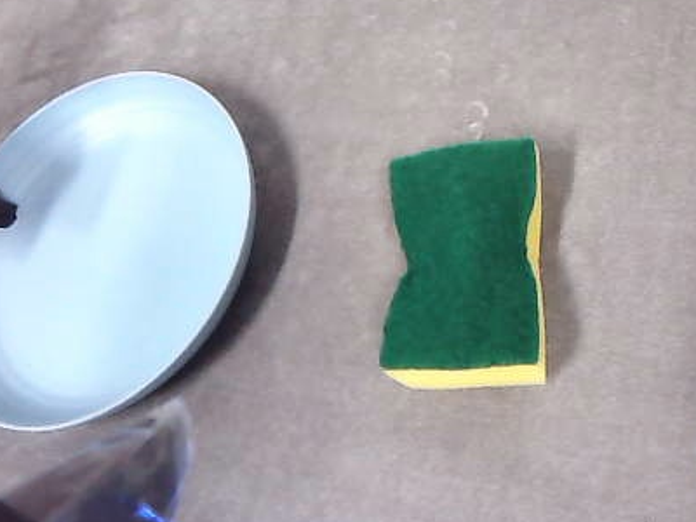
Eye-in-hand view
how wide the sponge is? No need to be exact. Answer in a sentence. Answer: The true width of the sponge is 2in.
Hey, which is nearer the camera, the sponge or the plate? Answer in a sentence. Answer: Between the sponge and the plate, the one more in the foreground is the sponge.
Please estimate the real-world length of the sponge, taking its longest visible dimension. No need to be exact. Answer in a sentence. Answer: In real life, the sponge is about 4in long.
